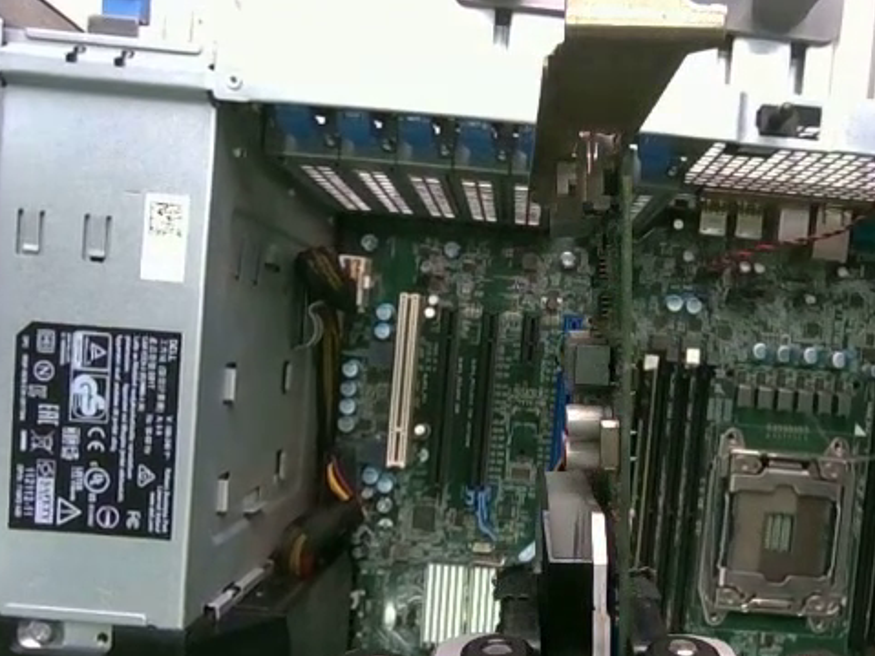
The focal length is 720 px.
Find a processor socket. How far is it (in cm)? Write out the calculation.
Location: (777, 532)
Edges: (772, 612), (781, 453)
Size in pixels = sqrt((781 - 772)^2 + (612 - 453)^2) = 159 px
Actual size ≈ 8.2 cm
Depth = focal length * actual size / size in pixels = 720 * 8.2 / 159 = 37.1 cm
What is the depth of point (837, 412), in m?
0.367
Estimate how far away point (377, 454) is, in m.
0.361
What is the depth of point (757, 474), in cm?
36.9
